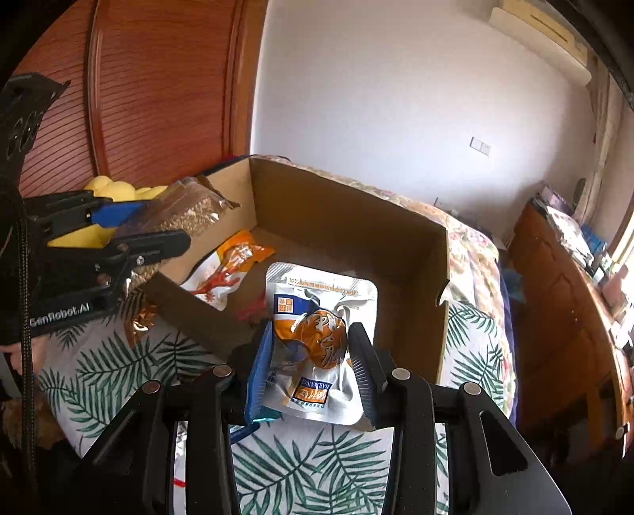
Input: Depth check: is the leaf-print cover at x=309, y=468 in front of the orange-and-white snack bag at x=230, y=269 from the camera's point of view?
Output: Yes
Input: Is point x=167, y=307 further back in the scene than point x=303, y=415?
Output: Yes
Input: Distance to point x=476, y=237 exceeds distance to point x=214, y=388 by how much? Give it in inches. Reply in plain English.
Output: From the viewpoint, point x=476, y=237 is farther than point x=214, y=388 by approximately 38.4 inches.
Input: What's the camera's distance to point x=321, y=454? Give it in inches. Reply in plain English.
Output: As far as I can tell, point x=321, y=454 is 7.1 inches from the camera.
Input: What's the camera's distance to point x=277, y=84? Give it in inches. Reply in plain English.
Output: The depth of point x=277, y=84 is 66.8 inches.
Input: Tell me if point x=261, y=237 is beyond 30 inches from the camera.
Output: No
